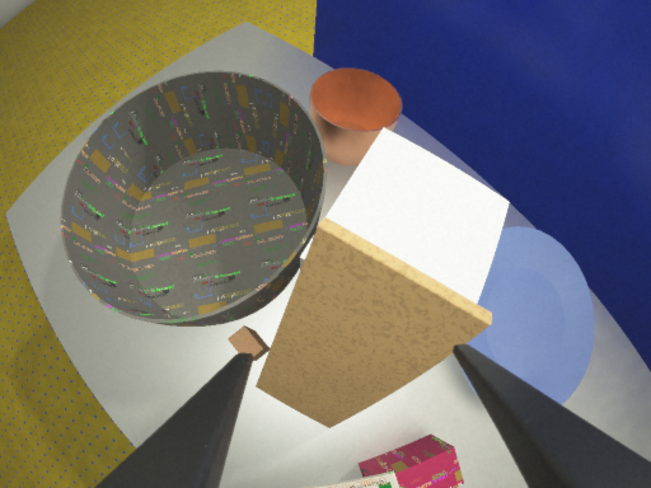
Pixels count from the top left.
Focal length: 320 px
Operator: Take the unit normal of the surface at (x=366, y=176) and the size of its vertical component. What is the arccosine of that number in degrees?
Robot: 0
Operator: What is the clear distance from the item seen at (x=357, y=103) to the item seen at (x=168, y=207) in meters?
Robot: 0.03
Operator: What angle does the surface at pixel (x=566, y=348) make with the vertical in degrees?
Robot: 74
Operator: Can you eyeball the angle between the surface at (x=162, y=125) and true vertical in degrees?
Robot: 4
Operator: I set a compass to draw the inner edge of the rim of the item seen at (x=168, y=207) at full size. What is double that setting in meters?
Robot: 0.24
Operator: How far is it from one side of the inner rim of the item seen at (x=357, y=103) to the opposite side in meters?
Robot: 0.10
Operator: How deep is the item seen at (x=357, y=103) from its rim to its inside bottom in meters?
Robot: 0.09
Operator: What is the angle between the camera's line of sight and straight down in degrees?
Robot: 20
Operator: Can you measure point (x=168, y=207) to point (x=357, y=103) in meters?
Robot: 0.28
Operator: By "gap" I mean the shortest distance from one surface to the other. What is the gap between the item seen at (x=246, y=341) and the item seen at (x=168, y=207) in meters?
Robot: 0.01
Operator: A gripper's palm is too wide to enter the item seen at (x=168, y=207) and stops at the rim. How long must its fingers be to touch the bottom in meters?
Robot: 0.12
